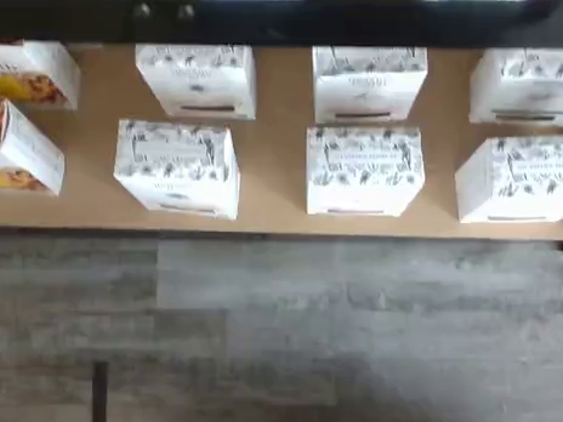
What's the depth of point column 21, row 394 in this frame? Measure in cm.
About 99.6 cm.
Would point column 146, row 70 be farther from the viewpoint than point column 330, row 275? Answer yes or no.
no
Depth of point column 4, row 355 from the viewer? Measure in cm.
I'd say 100.7 cm.
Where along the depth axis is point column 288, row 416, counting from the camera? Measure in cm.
It's roughly 98.3 cm from the lens.
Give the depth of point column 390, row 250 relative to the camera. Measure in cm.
It's about 102.3 cm away.
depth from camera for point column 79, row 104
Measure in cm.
Depth: 101.3 cm.
